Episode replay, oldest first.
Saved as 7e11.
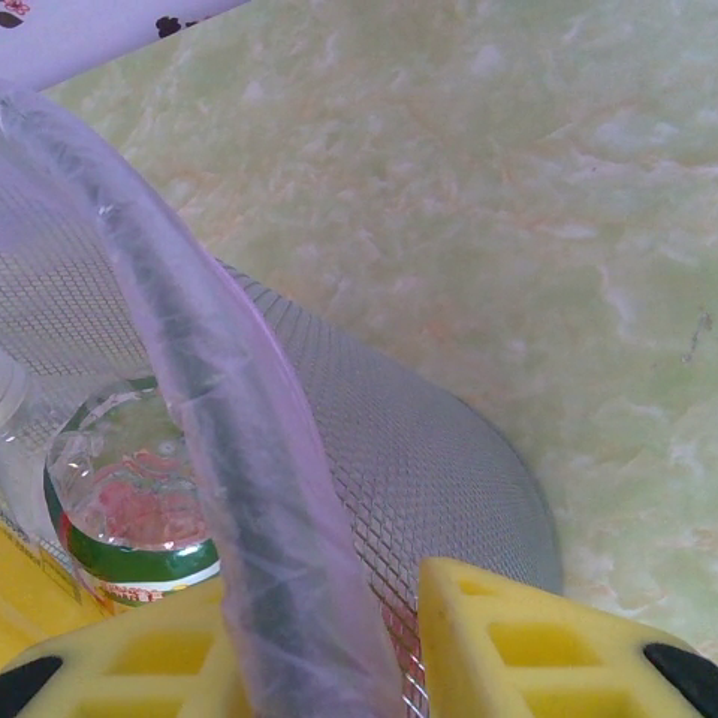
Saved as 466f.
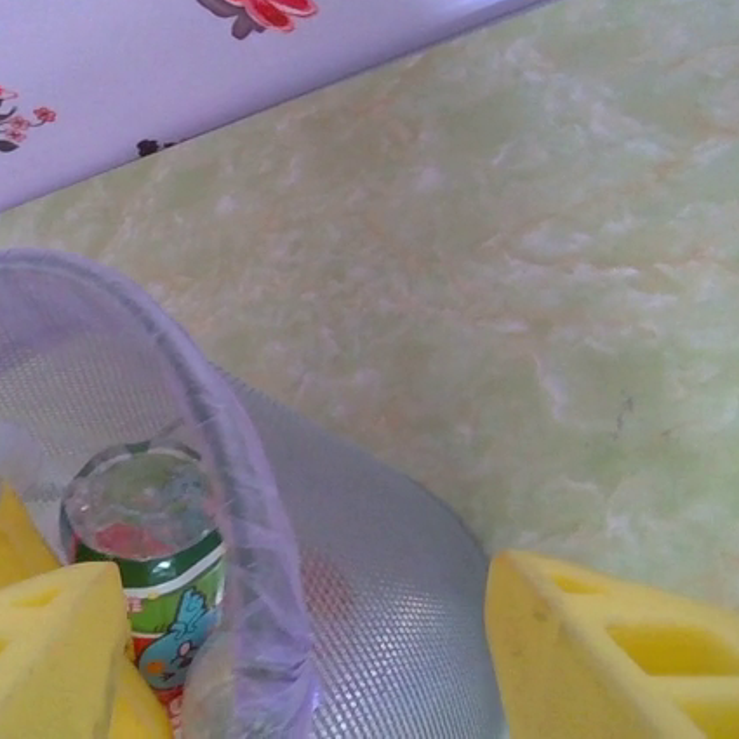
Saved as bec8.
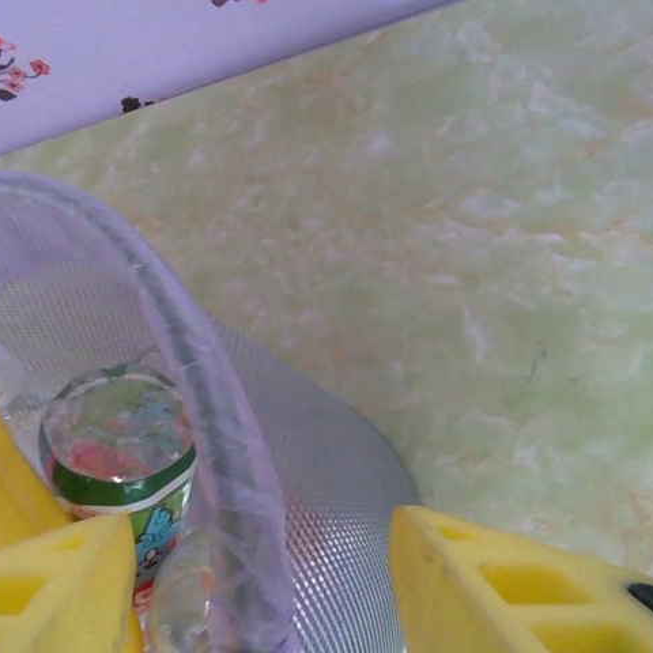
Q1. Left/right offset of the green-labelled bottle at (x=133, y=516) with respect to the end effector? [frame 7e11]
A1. Something like 5.1 cm to the left.

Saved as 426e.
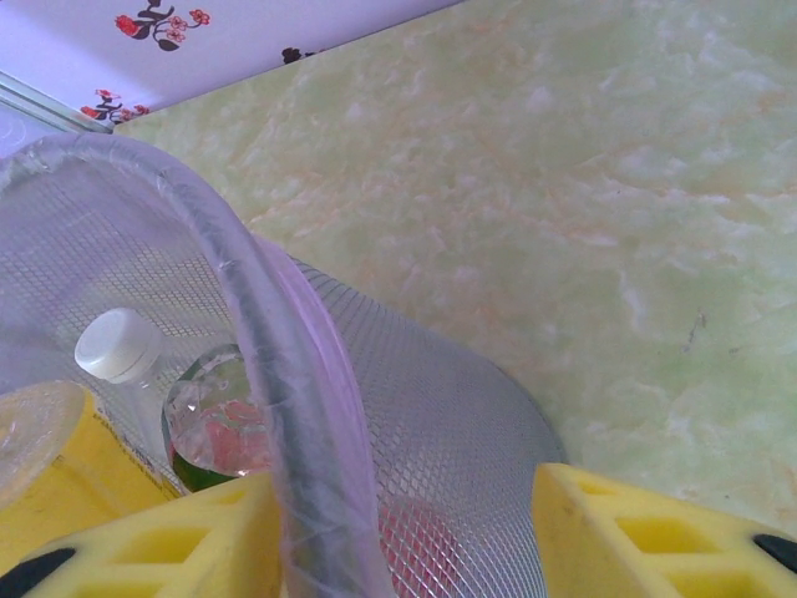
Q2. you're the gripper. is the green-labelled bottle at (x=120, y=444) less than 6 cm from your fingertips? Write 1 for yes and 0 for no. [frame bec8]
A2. 0

